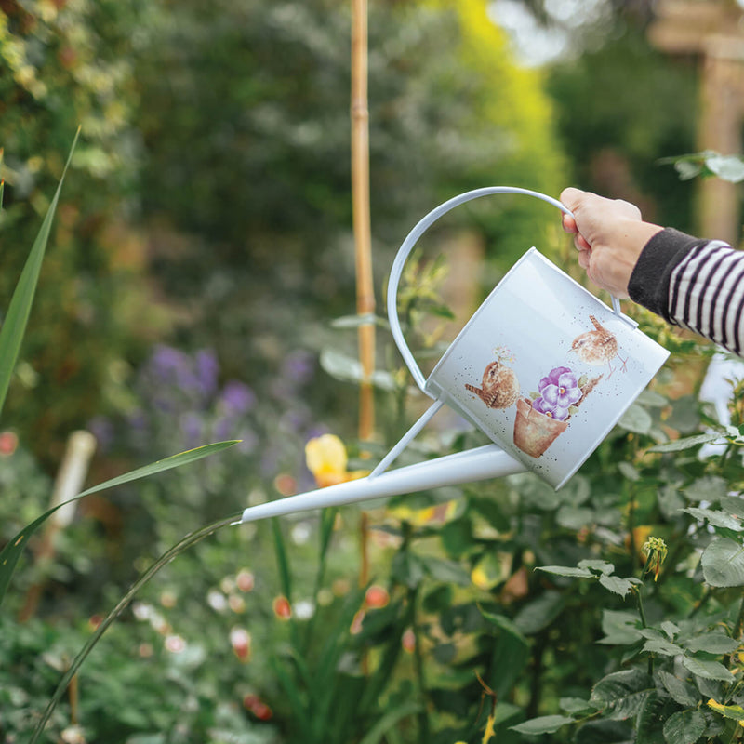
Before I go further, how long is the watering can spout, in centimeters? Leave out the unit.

23.5

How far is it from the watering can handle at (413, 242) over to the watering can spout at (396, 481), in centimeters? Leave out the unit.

20.0

